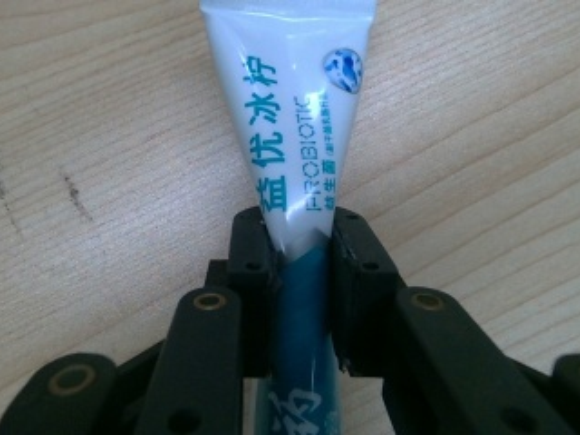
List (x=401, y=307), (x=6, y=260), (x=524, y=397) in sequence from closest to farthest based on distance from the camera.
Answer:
(x=524, y=397)
(x=401, y=307)
(x=6, y=260)

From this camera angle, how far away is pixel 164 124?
118 mm

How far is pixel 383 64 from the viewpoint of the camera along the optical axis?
122mm

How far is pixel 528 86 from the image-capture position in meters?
0.12

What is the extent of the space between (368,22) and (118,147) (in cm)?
7.9

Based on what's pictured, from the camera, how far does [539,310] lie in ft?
0.41

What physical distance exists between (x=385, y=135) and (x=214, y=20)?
0.205 ft

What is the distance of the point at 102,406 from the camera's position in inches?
2.00

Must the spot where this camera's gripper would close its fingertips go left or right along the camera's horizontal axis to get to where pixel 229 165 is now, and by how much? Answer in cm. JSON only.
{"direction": "left", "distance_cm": 1.8}

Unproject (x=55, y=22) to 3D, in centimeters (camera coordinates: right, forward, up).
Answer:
(-7.3, 11.6, 6.1)

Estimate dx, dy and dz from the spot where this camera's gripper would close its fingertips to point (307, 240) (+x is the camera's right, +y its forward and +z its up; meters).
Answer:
(0.004, -0.027, 0.003)

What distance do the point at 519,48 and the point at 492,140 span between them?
29 mm

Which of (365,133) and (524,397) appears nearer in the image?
(524,397)

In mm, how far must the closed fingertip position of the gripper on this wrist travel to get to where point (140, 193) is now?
48

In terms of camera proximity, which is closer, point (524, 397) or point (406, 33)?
point (524, 397)

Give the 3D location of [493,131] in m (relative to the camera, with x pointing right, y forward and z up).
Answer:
(0.061, 0.124, 0.026)

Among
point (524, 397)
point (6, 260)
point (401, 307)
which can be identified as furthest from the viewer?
point (6, 260)

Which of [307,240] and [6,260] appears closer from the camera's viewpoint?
[307,240]

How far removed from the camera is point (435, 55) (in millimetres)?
123

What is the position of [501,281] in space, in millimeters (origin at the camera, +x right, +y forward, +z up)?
(63, 123, -19)

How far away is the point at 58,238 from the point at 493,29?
147 millimetres

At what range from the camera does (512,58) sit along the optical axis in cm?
12.4

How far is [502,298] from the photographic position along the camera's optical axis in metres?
0.12

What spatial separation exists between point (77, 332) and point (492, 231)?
13.0cm

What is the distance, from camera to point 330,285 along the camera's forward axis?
0.294ft

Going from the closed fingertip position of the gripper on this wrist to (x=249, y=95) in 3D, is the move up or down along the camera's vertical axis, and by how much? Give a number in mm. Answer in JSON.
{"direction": "up", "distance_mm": 33}
